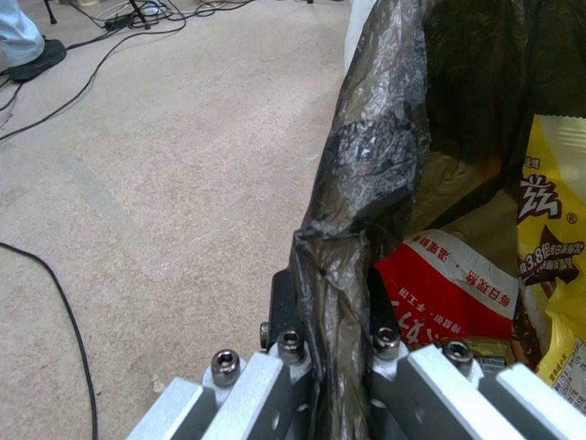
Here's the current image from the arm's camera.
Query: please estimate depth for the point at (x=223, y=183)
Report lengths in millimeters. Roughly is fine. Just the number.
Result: 803
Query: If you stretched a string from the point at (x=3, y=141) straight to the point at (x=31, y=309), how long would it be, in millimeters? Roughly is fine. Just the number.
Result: 617
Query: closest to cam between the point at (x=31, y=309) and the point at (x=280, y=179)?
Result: point at (x=31, y=309)
